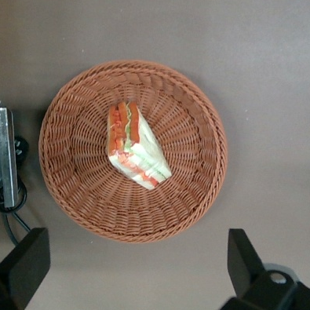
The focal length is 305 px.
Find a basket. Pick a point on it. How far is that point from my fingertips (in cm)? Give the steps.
Where the fingertips would meet: pixel (141, 232), depth: about 16.3 cm
Basket: pixel (71, 177), depth: about 51.6 cm
Ahead = object depth - fingertip depth = 51.6 - 16.3 = 35.3 cm
Right of the fingertips: about -14.5 cm
Down from the fingertips: about 2.0 cm
Straight-line distance = sqrt(ahead^2 + right^2 + down^2) = sqrt(35.3^2 + (-14.5)^2 + 2.0^2) = 38.2 cm
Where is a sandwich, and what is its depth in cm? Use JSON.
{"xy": [136, 146], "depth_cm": 39.0}
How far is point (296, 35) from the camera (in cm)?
47.8
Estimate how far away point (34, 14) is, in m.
0.483
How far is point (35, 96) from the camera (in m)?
0.510
